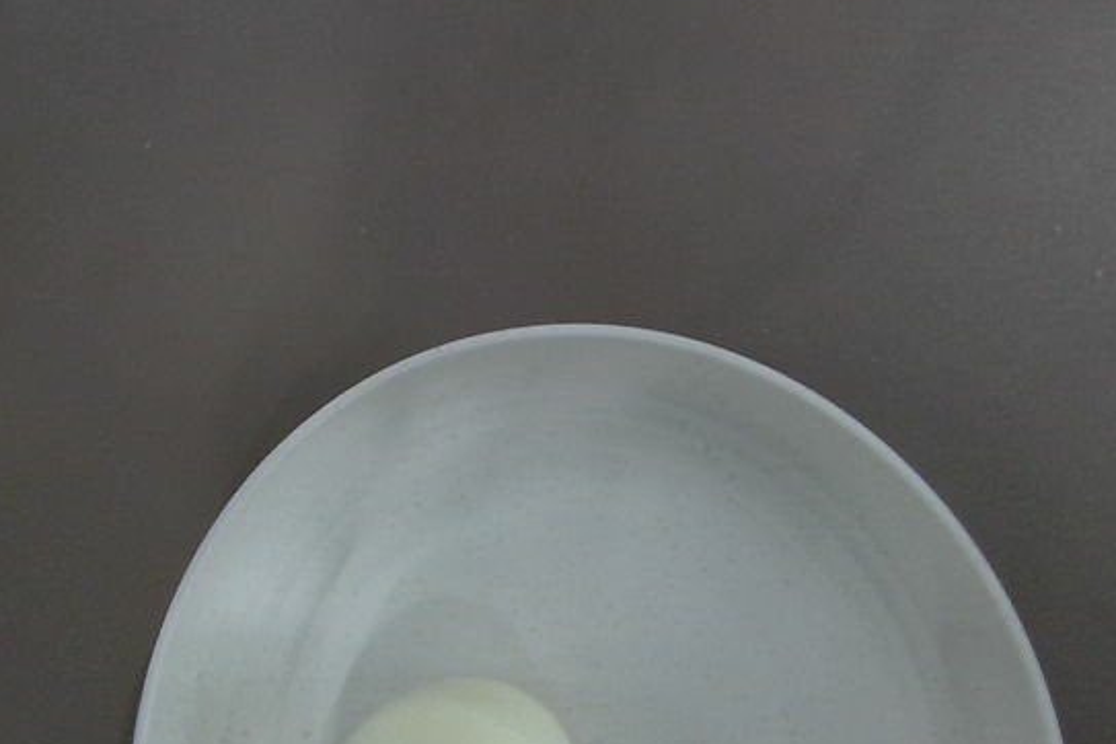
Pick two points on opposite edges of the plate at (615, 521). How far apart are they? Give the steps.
True size: about 17.5 cm
Edges: (196, 556), (979, 556)
Size in pixels = 979 - 196 = 783 px
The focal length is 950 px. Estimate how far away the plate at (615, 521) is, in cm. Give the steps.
Distance = focal length * true size / size in pixels = 950 * 17.5 / 783 = 21.2 cm
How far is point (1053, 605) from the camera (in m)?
0.22
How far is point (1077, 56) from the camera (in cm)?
25.5
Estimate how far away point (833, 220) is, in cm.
25.3
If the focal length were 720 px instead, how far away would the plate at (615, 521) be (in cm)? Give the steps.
Distance = focal length * true size / size in pixels = 720 * 17.5 / 783 = 16.1 cm
